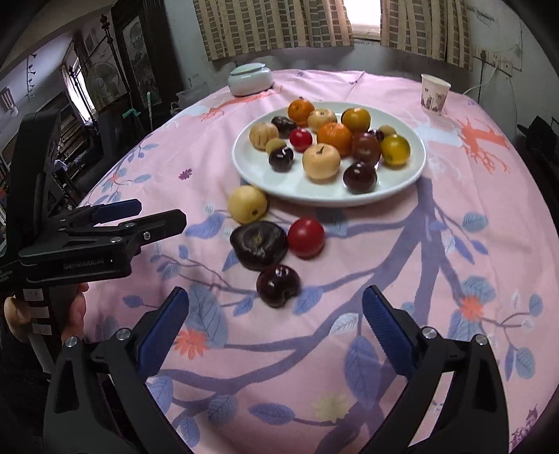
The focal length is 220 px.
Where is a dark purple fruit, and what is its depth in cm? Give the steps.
Position in the image: (278, 283)
Endpoints: (261, 298), (294, 271)
Size in the image = √((294 − 261)² + (298 − 271)²) = 43 px
Physical size ≈ 3.2 cm
Distance from the camera = focal length × physical size ÷ size in the image = 220 × 3.2 ÷ 43 = 16.4 cm
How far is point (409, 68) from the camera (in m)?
0.71
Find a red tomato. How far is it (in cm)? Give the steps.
Position in the image: (305, 235)
Endpoints: (306, 218), (306, 258)
Size in the image = 258 − 218 = 40 px
Physical size ≈ 3.4 cm
Distance from the camera = focal length × physical size ÷ size in the image = 220 × 3.4 ÷ 40 = 18.7 cm
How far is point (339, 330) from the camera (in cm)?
14.2
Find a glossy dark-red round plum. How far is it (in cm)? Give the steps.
Position in the image: (280, 160)
Endpoints: (269, 164), (293, 156)
Size in the image = √((293 − 269)² + (164 − 156)²) = 25 px
Physical size ≈ 3.1 cm
Distance from the camera = focal length × physical size ÷ size in the image = 220 × 3.1 ÷ 25 = 27.3 cm
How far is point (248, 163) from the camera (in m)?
0.27
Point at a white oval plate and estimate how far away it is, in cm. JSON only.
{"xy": [292, 185], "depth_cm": 24.2}
